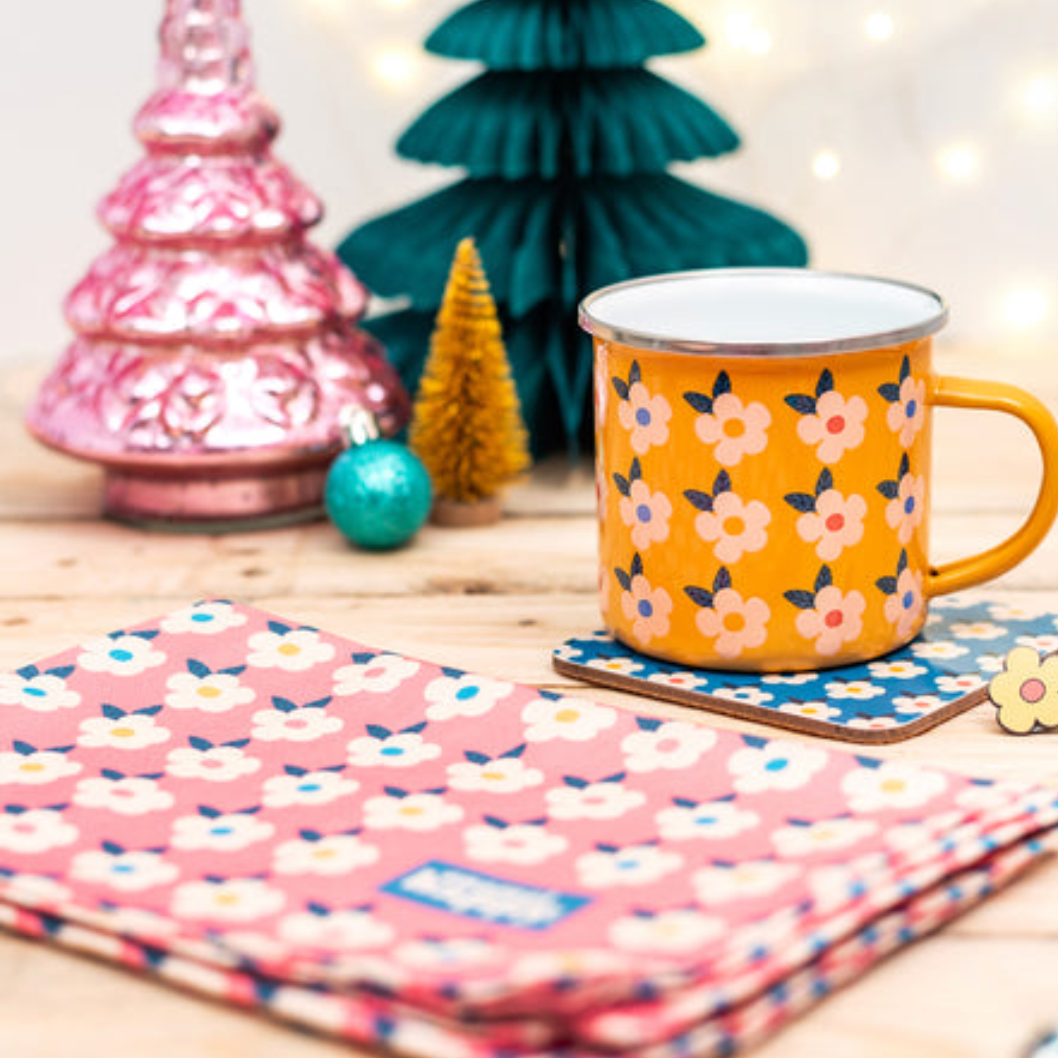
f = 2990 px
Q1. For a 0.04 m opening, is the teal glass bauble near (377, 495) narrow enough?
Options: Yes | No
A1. Yes

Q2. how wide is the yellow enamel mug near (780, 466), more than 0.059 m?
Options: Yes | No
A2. Yes

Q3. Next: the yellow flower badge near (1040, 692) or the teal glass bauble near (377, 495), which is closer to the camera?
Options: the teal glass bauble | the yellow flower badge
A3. the yellow flower badge

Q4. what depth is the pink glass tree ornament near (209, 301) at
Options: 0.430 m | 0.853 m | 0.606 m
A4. 0.853 m

